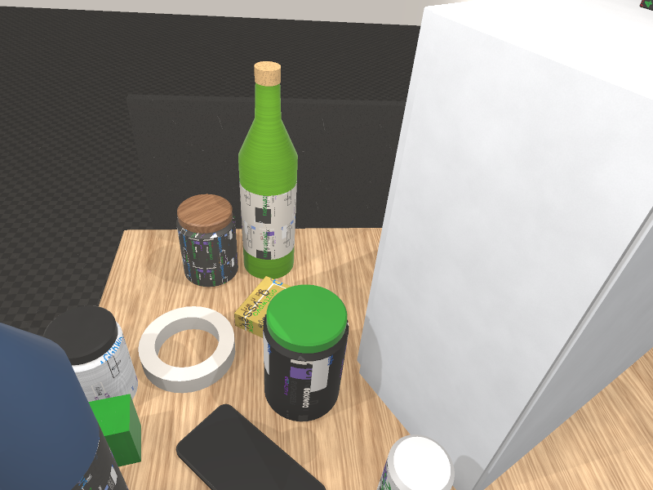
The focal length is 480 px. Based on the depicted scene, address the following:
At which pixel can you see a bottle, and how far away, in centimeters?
[268, 182], 59.5 centimeters

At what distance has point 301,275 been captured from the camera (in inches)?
28.22

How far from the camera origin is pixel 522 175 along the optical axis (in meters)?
0.305

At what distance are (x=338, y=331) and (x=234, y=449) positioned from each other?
0.173 m

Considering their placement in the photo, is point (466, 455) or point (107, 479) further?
point (466, 455)

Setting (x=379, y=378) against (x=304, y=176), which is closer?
(x=379, y=378)

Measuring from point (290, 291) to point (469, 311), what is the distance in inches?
7.45

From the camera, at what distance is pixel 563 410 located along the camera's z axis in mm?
496

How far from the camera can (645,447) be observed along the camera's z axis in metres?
0.546

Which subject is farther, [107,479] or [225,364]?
[225,364]

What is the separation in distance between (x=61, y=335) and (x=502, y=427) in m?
0.418

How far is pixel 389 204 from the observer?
0.442 m

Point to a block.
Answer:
(120, 427)

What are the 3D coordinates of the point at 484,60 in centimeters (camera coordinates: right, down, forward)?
(10.0, -11.7, 30.1)

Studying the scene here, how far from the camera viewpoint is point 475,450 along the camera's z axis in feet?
1.457

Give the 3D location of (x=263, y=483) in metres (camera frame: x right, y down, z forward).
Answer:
(-0.063, 0.238, 0.477)

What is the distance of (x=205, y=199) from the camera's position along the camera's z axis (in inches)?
25.64

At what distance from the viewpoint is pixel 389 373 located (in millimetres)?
531

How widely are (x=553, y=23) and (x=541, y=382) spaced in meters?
0.255

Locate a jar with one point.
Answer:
[207, 239]
